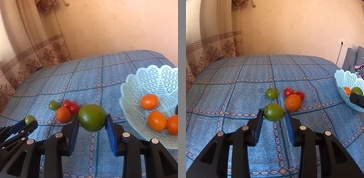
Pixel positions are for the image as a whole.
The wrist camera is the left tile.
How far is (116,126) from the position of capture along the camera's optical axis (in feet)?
0.293

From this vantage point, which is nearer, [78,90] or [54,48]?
[78,90]

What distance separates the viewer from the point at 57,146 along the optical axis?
0.199 feet

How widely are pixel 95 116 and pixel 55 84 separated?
12.49 inches

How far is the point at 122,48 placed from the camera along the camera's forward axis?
0.977 m

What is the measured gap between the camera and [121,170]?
0.368 feet

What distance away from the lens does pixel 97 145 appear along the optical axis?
0.164m

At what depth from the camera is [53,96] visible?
0.328 meters

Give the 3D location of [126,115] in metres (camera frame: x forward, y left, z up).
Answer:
(0.139, -0.058, -0.041)

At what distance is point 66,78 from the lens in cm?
39.1

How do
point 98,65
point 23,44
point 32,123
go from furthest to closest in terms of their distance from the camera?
point 23,44
point 98,65
point 32,123

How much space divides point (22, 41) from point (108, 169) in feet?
2.646

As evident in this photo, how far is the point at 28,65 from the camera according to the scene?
0.626 m

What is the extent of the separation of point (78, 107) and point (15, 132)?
0.168 metres

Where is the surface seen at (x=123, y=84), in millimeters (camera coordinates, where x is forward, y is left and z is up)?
(192, -71, 9)

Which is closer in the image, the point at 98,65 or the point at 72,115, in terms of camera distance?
the point at 72,115

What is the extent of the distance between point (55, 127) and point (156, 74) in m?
0.300
